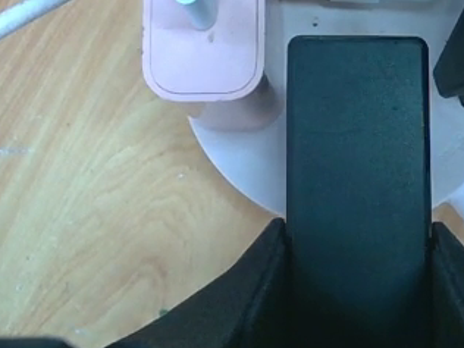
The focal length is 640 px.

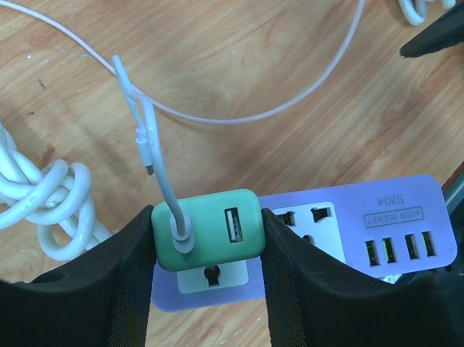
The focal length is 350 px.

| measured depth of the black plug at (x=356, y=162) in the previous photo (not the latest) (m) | 0.125 |
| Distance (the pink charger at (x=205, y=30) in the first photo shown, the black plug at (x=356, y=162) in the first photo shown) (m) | 0.047 |
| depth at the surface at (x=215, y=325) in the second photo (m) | 0.221 |
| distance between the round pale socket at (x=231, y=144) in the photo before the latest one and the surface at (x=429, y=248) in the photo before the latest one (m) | 0.083 |
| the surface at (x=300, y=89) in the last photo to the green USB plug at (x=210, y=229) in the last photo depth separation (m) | 0.129 |
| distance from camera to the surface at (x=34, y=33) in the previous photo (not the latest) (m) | 0.226 |
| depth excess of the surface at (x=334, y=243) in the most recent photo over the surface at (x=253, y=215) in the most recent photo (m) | 0.050 |
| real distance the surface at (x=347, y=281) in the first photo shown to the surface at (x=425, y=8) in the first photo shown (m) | 0.100 |
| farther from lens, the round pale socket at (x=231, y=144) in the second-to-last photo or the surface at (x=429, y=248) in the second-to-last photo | round pale socket at (x=231, y=144) in the second-to-last photo |
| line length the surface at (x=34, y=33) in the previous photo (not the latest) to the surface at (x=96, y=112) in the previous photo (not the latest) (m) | 0.034 |
